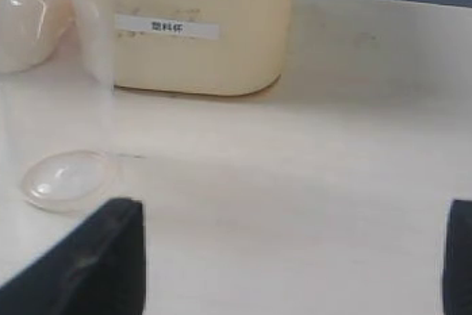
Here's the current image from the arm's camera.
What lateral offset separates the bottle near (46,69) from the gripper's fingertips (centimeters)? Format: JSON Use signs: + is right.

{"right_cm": -12.6}

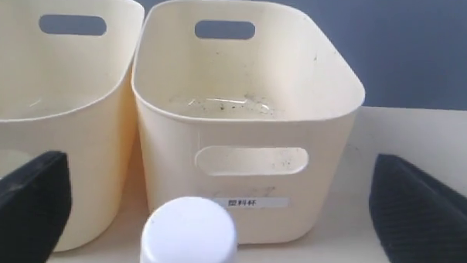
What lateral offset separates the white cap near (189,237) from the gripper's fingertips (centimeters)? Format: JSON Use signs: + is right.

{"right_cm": -1.4}

